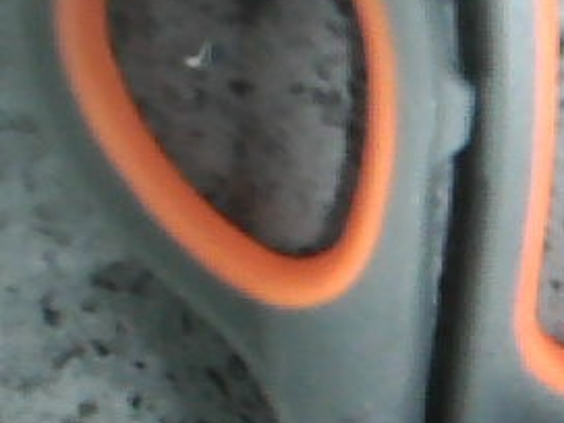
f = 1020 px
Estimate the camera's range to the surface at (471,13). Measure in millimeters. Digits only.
97
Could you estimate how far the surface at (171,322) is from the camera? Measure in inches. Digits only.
4.7
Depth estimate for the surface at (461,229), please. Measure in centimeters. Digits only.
10.1
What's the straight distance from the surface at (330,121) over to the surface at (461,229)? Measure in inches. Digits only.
0.7
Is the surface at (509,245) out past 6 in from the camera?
No.
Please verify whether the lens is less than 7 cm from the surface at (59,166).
No.
